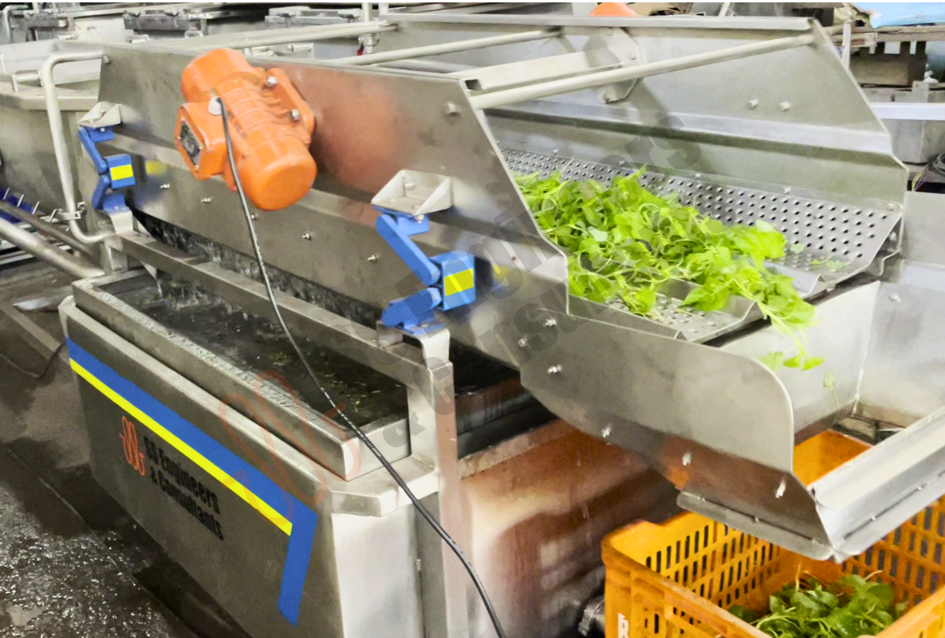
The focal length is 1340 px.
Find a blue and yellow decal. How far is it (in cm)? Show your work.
Location: (216, 467)
Edge pixels: (68, 342), (309, 558)
Span in pixels = √((309 - 68)² + (558 - 342)²) = 324 px
Real span ≈ 61.7 cm
Depth = focal length × real span / span in pixels = 1340 × 61.7 / 324 = 255.2 cm
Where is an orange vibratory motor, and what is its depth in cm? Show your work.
Location: (250, 128)
Edge pixels: (192, 62), (302, 197)
Span in pixels = √((302 - 192)² + (197 - 62)²) = 174 px
Real span ≈ 29.2 cm
Depth = focal length × real span / span in pixels = 1340 × 29.2 / 174 = 224.9 cm
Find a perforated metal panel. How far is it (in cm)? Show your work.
Location: (789, 213)
Edge pixels: (509, 165), (874, 256)
Span in pixels = √((874 - 509)² + (256 - 165)²) = 376 px
Real span ≈ 68.8 cm
Depth = focal length × real span / span in pixels = 1340 × 68.8 / 376 = 245.2 cm
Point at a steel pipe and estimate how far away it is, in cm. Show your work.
Location: (634, 72)
Edge pixels: (469, 101), (813, 38)
Span in pixels = √((813 - 469)² + (101 - 38)²) = 350 px
Real span ≈ 57.9 cm
Depth = focal length × real span / span in pixels = 1340 × 57.9 / 350 = 221.7 cm
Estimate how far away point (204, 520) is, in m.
2.714
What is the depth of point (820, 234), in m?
2.445
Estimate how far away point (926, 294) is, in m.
2.365
